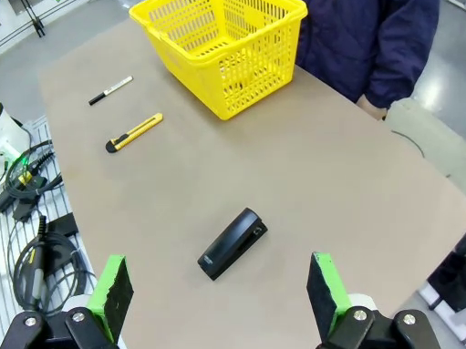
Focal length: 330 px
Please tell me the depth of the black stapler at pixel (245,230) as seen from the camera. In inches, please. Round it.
The range from the camera to the black stapler at pixel (245,230) is 19 inches.
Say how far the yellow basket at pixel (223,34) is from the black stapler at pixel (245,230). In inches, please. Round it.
The segment joining the yellow basket at pixel (223,34) and the black stapler at pixel (245,230) has a length of 23 inches.
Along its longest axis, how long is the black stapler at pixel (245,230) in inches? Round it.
A ruler laid along the black stapler at pixel (245,230) would read about 4 inches.
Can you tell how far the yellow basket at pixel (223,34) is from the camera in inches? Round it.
In this image, the depth of the yellow basket at pixel (223,34) is roughly 34 inches.
